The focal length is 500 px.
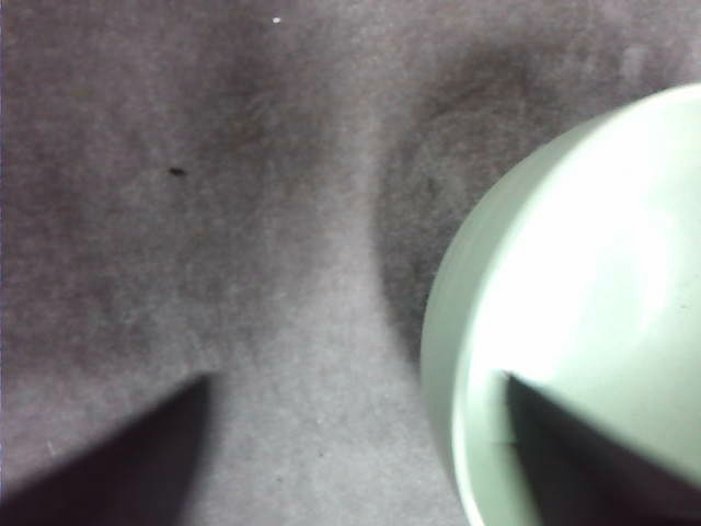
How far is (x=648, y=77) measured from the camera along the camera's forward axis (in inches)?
6.89

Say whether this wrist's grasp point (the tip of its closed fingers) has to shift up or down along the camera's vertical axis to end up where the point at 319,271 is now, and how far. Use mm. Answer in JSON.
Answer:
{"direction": "up", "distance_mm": 27}

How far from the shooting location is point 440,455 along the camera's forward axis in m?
0.112

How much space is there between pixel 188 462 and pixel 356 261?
0.076 metres

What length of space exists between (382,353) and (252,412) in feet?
0.145

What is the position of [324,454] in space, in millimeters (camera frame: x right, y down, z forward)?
(-11, 61, 161)

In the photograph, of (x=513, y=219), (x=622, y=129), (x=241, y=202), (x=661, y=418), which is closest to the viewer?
(x=513, y=219)

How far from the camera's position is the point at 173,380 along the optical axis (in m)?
0.142

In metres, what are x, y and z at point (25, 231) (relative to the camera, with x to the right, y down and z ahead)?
(-0.083, -0.008, 0.125)

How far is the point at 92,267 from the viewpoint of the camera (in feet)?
0.429

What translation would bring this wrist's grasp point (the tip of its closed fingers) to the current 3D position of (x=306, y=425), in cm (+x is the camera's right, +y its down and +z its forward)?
(-1.8, 2.1, 3.4)

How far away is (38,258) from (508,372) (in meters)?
0.136

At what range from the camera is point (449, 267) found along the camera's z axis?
120 millimetres

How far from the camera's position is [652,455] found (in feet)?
0.538

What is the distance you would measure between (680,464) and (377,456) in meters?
0.099

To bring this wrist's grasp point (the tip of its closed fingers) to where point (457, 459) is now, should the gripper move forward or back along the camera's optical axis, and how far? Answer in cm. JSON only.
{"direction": "back", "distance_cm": 2.2}

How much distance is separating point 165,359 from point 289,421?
0.042m

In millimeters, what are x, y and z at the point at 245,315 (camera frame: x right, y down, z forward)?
(-33, 15, 145)

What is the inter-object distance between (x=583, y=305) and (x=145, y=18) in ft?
0.504

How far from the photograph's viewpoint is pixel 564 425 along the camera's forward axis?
90 mm

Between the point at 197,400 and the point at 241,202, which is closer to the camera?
the point at 197,400

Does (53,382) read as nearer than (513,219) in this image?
No

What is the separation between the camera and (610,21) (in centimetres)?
16.7

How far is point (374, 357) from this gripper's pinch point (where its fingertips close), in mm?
37

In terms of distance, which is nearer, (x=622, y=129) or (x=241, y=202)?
(x=622, y=129)

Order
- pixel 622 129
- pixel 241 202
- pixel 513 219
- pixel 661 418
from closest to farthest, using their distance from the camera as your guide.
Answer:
pixel 513 219, pixel 622 129, pixel 241 202, pixel 661 418

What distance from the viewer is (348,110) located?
0.145 metres
